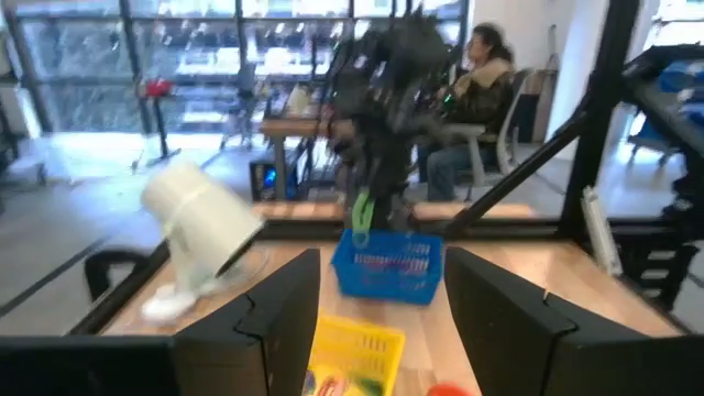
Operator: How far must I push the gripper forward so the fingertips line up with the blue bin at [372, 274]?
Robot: It's 31.8 cm.
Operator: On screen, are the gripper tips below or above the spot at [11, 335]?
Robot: In the frame, the gripper tips are above the spot at [11, 335].
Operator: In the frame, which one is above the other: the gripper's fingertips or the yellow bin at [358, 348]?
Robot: The gripper's fingertips appear above the yellow bin at [358, 348] in the frame.
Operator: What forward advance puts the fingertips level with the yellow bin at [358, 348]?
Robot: Close to 19.6 cm.
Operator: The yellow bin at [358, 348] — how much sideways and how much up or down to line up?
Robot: Roughly 0.7 cm left and 21.1 cm down.
